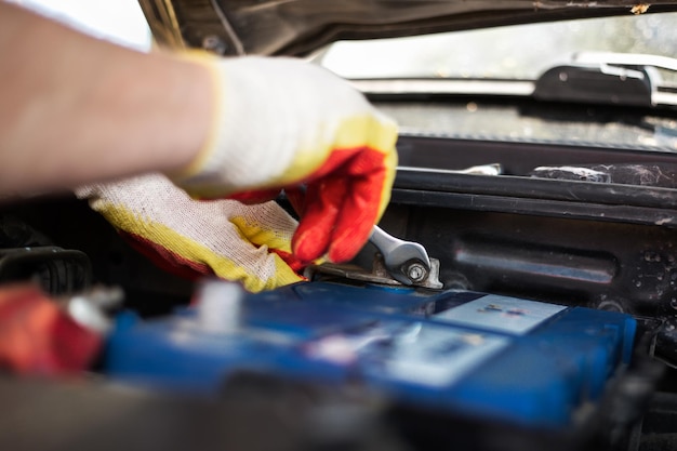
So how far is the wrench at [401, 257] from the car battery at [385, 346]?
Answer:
approximately 0.219 meters
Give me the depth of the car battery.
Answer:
approximately 0.488 meters
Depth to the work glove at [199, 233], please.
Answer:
approximately 0.720 meters
